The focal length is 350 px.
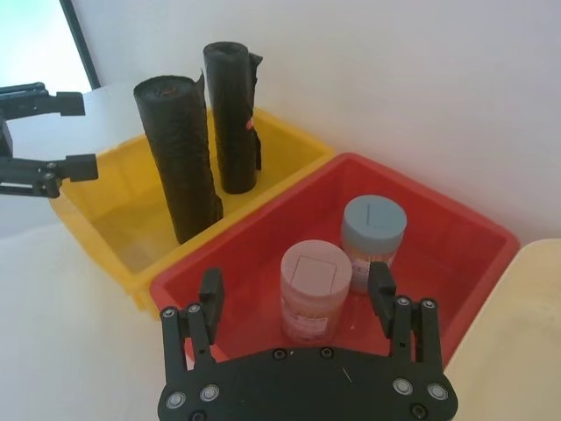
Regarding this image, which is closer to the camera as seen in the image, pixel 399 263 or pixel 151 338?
pixel 151 338

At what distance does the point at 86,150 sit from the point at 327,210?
1.178ft

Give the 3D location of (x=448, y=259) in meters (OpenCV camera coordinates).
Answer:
(0.157, 0.046, 0.324)

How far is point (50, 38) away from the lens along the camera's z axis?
726mm

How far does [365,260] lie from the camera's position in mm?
278

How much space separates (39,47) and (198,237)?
0.740 metres

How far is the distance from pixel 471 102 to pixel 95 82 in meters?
0.822

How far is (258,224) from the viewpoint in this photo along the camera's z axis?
0.296m

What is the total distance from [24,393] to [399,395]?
29.5 centimetres

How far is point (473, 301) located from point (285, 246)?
0.571 ft

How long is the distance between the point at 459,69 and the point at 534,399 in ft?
0.849

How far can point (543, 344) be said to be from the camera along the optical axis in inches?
10.99

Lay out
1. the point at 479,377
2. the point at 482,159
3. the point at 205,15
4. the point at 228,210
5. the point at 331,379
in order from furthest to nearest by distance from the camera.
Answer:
the point at 205,15
the point at 228,210
the point at 482,159
the point at 479,377
the point at 331,379

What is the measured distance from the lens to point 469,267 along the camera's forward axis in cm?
31.1

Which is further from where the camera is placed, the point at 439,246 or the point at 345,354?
the point at 439,246

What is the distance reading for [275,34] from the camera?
397 mm

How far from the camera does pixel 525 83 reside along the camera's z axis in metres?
0.251

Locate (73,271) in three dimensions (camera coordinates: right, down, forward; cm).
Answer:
(-20.5, 6.0, 33.6)

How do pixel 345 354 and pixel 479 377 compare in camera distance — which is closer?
pixel 345 354

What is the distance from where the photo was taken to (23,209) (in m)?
0.395

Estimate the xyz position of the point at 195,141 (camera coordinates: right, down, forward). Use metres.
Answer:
(-0.066, -0.053, 0.265)

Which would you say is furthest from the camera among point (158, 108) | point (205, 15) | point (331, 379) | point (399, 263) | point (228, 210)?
point (205, 15)

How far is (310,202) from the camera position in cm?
34.2
